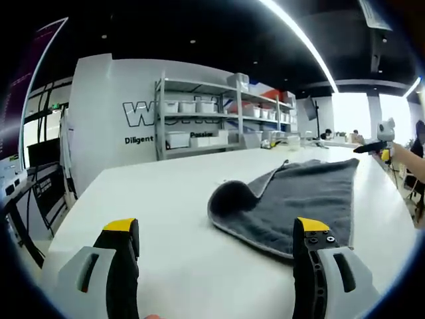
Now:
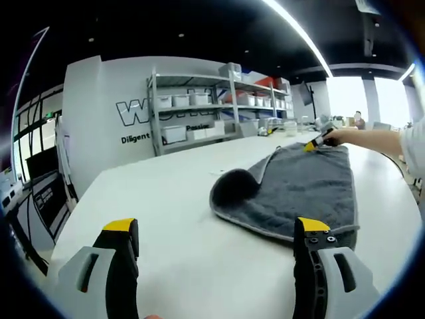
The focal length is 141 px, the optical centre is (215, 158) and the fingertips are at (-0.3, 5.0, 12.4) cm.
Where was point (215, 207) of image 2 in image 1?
[213, 216]
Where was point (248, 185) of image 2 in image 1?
[246, 198]
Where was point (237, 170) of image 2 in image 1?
[234, 181]
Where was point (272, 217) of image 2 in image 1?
[269, 232]
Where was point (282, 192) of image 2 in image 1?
[281, 207]
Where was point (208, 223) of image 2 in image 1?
[206, 232]
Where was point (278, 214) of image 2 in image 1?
[275, 229]
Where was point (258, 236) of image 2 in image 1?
[254, 249]
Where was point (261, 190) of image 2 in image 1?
[260, 203]
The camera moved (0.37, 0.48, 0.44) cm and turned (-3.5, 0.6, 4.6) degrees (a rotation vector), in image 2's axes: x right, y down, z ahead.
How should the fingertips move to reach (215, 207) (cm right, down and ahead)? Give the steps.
Match in image 1: (213, 216)
Lens distortion: small
Without the rotation = (213, 216) rotated by (3.5, -0.6, -4.6) degrees = (216, 206)
Parallax in x = 216 − 215 = 1 px, too small to triangulate
Depth by eye ≈ 21.9 cm
Right of the camera ≈ 0.1 cm
Down from the camera ≈ 7.8 cm
Offset = (right, down, depth) − fingertips = (0.1, 7.8, 21.9) − (-0.3, 5.0, 12.4) = (0.4, 2.8, 9.5) cm
Between the fingers? no
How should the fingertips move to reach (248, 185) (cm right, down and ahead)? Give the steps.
Match in image 1: (246, 198)
Lens distortion: small
Without the rotation = (246, 198) rotated by (3.5, -0.6, -4.6) degrees = (247, 186)
Parallax in x = 247 − 248 = -1 px, too small to triangulate
Depth by eye ≈ 25.7 cm
Right of the camera ≈ 6.3 cm
Down from the camera ≈ 5.1 cm
Offset = (right, down, depth) − fingertips = (6.3, 5.1, 25.7) − (-0.3, 5.0, 12.4) = (6.6, 0.1, 13.3) cm
Between the fingers? no
